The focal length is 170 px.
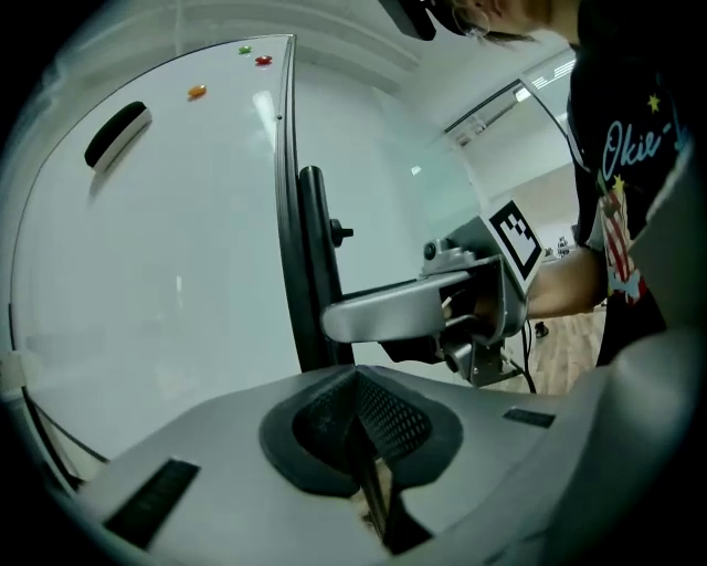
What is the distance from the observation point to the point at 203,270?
48.6cm

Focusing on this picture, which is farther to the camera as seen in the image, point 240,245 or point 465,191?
point 465,191

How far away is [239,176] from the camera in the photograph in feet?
1.935

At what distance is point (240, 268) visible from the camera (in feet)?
1.815

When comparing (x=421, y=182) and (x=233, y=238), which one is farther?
(x=421, y=182)

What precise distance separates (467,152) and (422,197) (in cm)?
254.9

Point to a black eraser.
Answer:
(116, 133)

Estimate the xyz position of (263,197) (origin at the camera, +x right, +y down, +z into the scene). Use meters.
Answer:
(-0.395, -0.373, 0.637)

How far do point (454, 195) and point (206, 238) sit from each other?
4.748 ft

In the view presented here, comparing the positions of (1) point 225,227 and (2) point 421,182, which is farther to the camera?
(2) point 421,182

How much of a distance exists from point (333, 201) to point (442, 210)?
0.836m

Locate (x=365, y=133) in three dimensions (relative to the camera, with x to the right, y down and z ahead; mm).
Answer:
(90, -1132, 1017)

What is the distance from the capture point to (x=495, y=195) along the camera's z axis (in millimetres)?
2090

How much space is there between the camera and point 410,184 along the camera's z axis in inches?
44.00

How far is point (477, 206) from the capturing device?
3.287ft

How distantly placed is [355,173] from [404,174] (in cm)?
47.0

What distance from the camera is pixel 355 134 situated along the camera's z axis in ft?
3.178

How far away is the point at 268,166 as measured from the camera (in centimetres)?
66.7
